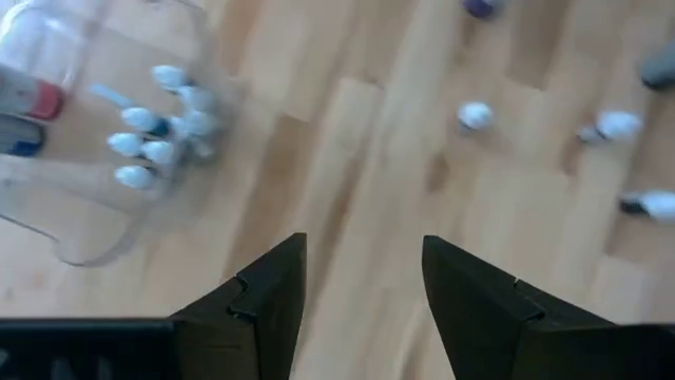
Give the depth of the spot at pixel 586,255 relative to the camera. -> 296 millimeters
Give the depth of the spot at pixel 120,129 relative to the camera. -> 303 millimeters
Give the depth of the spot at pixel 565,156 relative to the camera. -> 298 millimeters
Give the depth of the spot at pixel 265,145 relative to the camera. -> 302 millimeters
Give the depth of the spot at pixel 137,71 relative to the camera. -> 305 millimeters
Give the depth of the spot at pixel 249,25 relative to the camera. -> 306 millimeters
